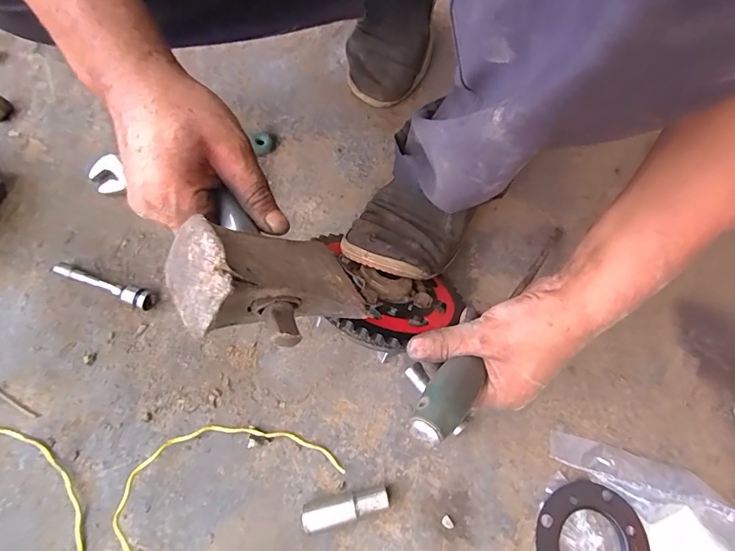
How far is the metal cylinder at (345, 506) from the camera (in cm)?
39.7
